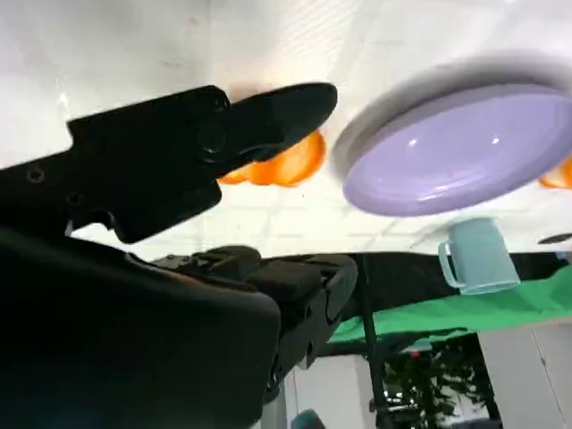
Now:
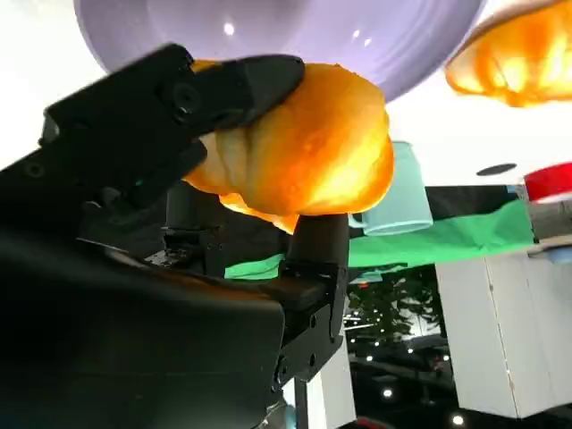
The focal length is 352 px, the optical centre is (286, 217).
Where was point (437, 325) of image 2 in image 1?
[483, 406]
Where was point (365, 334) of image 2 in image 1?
[405, 416]
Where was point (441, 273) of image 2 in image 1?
[485, 343]
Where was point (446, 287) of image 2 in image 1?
[493, 360]
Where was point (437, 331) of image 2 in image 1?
[483, 413]
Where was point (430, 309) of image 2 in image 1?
[473, 387]
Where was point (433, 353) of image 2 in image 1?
out of view
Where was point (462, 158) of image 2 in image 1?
[529, 230]
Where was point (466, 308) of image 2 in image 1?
[519, 384]
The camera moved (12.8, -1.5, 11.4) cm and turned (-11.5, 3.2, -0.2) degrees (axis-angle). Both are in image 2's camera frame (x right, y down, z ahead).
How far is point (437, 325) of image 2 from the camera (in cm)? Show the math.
Same point in image 1: (483, 406)
Lens distortion: small
With the camera's turn undone = (483, 406) rotated by (11.5, -3.2, 0.2) degrees = (443, 320)
Disparity in x = 443 - 437 = 6 px, too small to triangulate
Depth by eye ≈ 374.8 cm
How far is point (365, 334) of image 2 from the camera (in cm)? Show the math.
Same point in image 1: (405, 416)
Lens distortion: small
With the camera's turn undone = (405, 416) rotated by (11.5, -3.2, 0.2) degrees = (374, 329)
Disparity in x = 374 - 365 = 9 px, too small to triangulate
Depth by eye ≈ 382.0 cm
